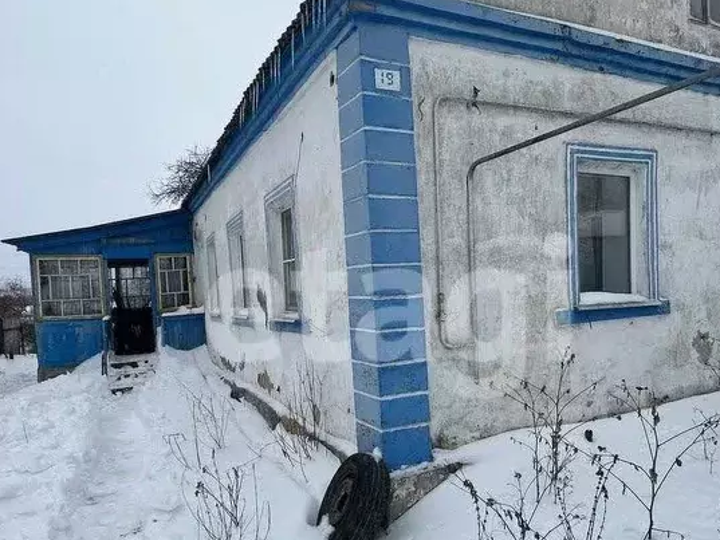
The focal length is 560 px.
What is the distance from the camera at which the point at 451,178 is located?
13.6 ft

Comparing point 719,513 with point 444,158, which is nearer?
point 719,513

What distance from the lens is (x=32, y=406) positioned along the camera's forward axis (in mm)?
8230

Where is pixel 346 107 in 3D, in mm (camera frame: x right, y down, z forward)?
(-86, -1132, 4088)

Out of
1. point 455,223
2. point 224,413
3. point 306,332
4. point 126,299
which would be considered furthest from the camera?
point 126,299

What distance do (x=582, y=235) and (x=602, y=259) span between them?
34cm

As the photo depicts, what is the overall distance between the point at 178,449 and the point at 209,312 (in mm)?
5780

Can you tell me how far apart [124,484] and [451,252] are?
3.56m

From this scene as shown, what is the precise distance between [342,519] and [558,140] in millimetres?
3321

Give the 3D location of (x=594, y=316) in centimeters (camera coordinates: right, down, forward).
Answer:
(198, 40, 461)

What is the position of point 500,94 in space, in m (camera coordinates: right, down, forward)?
(1.08, -1.32, 4.35)

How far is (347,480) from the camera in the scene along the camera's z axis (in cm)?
369

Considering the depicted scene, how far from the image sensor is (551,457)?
146 inches

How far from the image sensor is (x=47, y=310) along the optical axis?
12184 mm

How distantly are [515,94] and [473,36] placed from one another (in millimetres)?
530

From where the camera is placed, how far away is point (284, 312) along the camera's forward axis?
6.15m

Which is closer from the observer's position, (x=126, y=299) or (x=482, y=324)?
(x=482, y=324)

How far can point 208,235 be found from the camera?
10697 millimetres

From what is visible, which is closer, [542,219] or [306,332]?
[542,219]

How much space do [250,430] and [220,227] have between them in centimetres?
411

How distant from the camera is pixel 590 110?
4732 millimetres

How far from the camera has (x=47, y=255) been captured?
12.2 m

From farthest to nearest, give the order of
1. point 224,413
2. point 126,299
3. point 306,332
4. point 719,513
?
1. point 126,299
2. point 224,413
3. point 306,332
4. point 719,513
